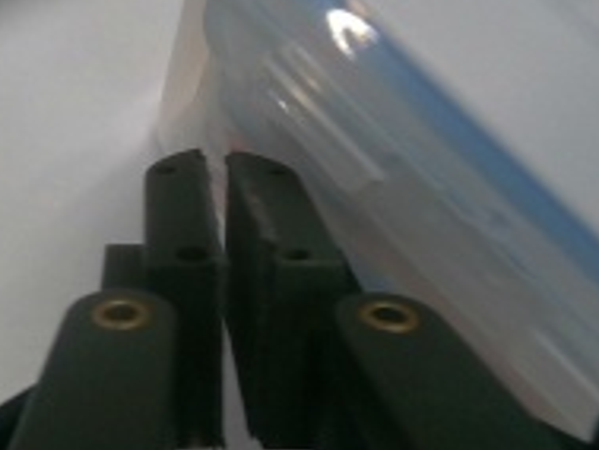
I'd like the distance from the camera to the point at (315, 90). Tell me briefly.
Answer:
Depth: 3.8 in.
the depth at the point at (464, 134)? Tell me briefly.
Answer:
About 3.6 in from the camera.
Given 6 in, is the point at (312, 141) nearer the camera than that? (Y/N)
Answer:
Y
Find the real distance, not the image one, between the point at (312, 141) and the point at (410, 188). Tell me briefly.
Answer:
I get 0.6 in.
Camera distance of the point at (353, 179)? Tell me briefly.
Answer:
4.0 in or so.
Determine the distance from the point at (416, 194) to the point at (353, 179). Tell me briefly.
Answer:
My estimate is 0.4 in.
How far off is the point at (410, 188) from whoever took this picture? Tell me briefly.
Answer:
It's about 3.8 in away.
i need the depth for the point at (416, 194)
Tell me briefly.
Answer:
Depth: 3.8 in.
